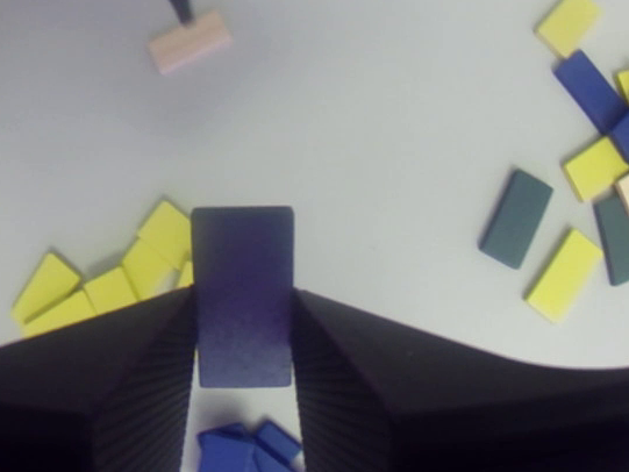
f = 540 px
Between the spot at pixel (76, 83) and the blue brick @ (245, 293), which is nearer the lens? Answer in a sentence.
Of the blue brick @ (245, 293) and the spot at pixel (76, 83), nearest the camera position is the blue brick @ (245, 293).
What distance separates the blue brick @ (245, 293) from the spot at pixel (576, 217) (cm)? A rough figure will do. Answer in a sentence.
Measured point to point, the blue brick @ (245, 293) and the spot at pixel (576, 217) are 18 cm apart.
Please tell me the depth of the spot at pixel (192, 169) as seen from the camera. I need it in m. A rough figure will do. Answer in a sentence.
The spot at pixel (192, 169) has a depth from the camera of 0.25 m.
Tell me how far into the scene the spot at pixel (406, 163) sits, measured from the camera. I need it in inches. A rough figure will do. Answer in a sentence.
The camera sees the spot at pixel (406, 163) at a depth of 10 in.
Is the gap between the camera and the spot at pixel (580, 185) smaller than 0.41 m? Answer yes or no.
Yes.
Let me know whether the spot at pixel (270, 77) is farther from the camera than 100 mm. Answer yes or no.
Yes.
